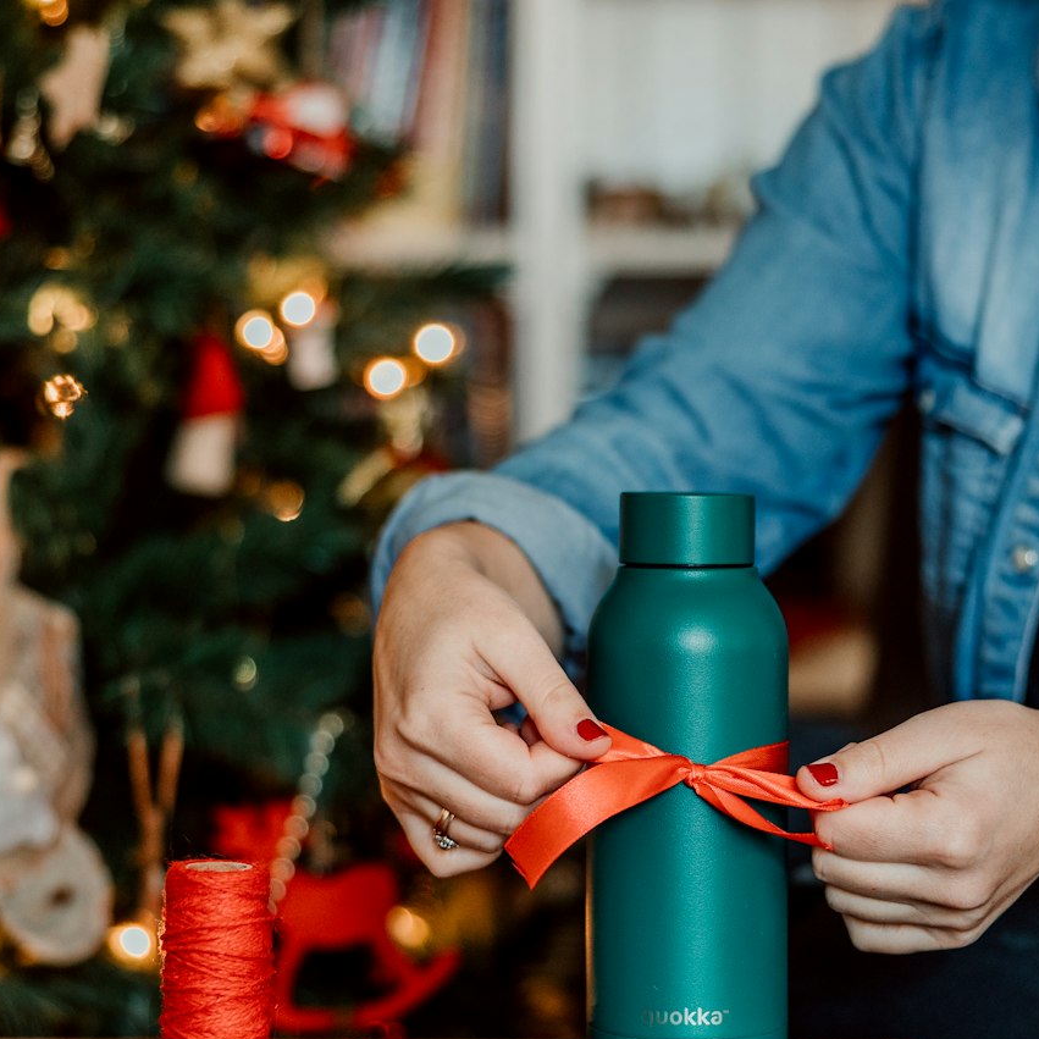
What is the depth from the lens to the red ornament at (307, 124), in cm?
145.7
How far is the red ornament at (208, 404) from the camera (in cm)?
134.5
